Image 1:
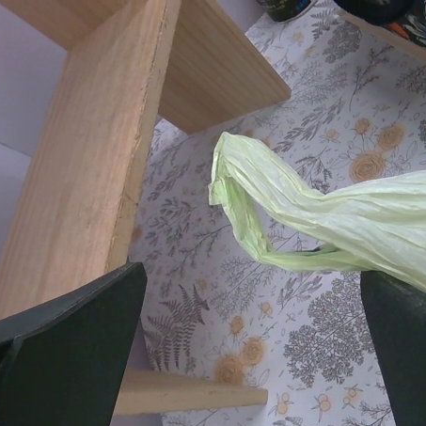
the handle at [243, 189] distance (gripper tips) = 3.4 centimetres
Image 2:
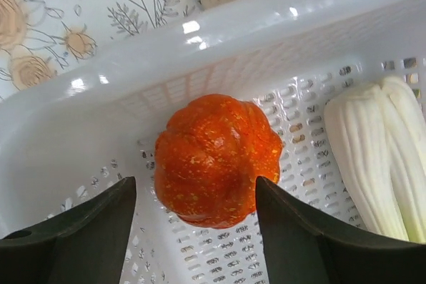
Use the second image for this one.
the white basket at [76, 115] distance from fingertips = 6.9 centimetres
